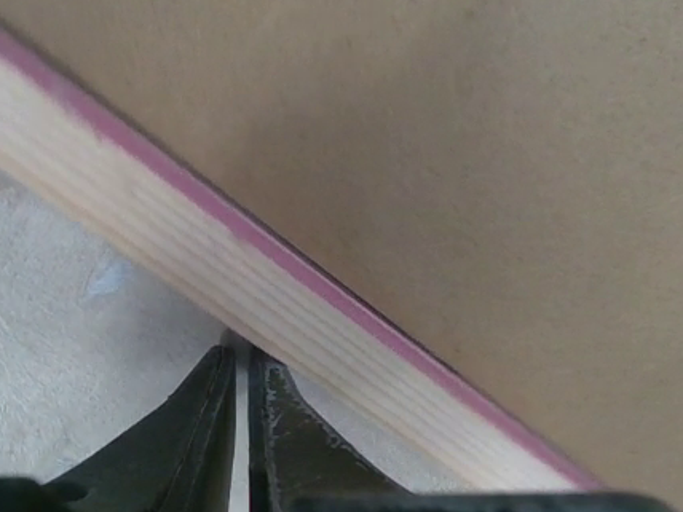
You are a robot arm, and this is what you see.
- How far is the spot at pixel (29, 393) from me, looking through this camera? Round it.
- 15 cm from the camera.
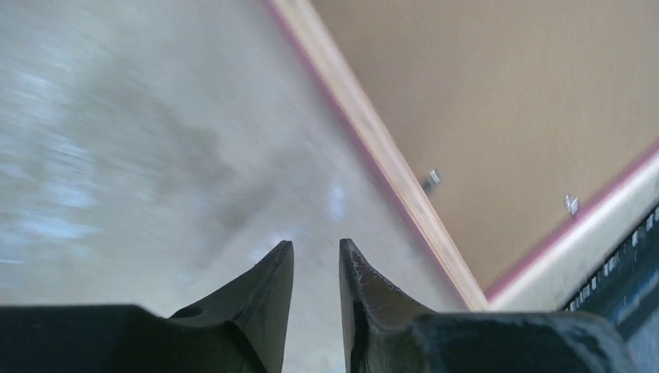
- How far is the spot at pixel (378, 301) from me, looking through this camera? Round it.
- 8 cm from the camera.
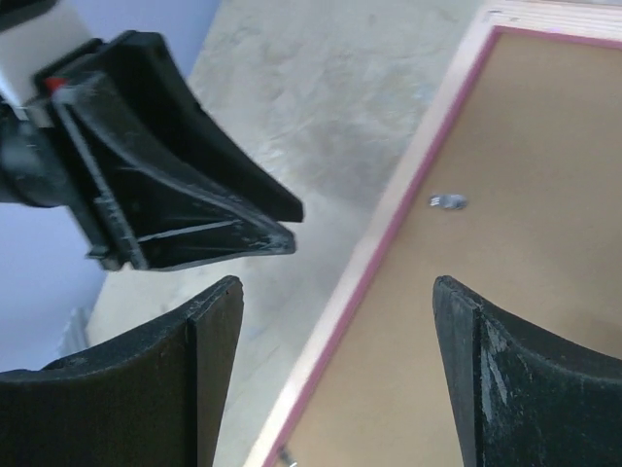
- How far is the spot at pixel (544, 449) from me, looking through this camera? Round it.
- 7 cm from the camera.
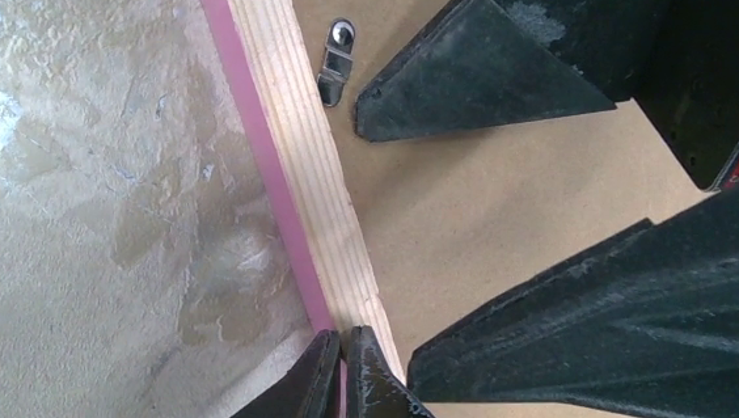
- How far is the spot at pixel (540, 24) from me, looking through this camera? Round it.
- 14 cm from the camera.
